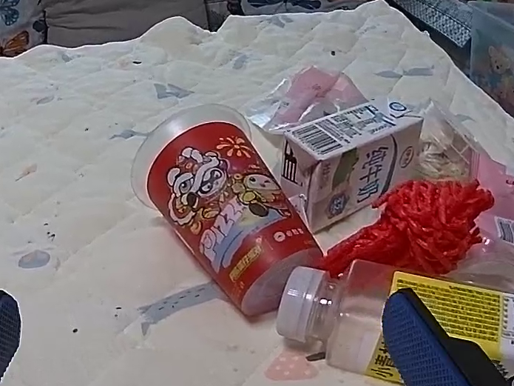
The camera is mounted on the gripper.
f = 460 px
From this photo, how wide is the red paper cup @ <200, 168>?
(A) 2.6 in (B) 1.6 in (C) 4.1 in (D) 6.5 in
A

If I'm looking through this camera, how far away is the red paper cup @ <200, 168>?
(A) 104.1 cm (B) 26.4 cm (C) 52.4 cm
B

